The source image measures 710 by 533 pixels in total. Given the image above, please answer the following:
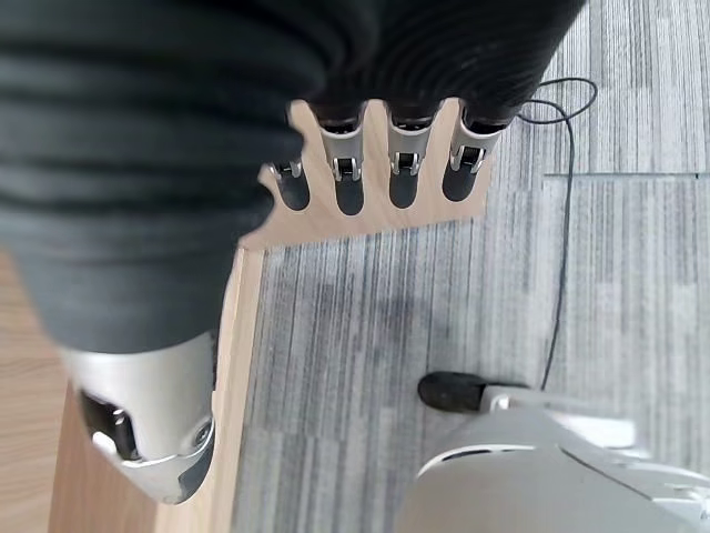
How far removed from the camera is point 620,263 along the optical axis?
0.55 m

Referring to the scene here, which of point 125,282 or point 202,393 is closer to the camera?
point 125,282

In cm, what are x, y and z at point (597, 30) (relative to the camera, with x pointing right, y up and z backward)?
(44.7, 43.0, -59.6)

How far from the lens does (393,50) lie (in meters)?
0.07

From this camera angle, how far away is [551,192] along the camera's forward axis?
0.59 m

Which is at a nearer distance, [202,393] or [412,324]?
[202,393]

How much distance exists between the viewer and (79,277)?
2.10 inches

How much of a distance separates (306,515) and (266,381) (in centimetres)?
23.9

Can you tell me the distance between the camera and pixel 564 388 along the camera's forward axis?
1.792 feet

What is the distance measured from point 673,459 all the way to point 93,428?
2.373 feet

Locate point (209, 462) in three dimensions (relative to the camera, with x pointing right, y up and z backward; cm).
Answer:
(-3.9, -5.6, -10.8)

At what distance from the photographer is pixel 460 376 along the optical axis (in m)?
0.57

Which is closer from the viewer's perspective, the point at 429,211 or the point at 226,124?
the point at 226,124

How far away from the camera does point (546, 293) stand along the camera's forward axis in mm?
570

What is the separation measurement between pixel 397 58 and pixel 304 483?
0.69m

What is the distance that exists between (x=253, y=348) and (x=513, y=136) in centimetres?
60.6

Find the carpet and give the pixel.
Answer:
(443, 289)

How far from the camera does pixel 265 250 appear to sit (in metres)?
0.69
